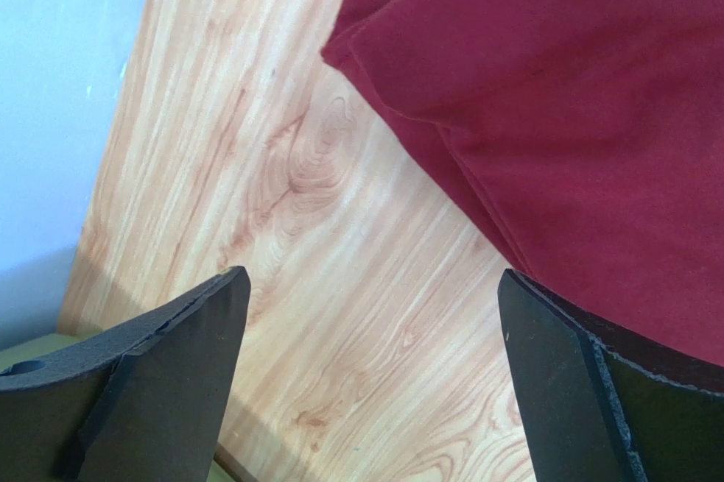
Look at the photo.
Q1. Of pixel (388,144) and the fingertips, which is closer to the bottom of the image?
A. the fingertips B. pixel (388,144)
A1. A

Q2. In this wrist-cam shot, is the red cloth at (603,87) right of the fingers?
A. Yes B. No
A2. A

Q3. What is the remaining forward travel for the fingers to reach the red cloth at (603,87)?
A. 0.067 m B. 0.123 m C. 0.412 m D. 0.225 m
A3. A

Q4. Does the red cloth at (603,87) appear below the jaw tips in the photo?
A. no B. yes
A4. A

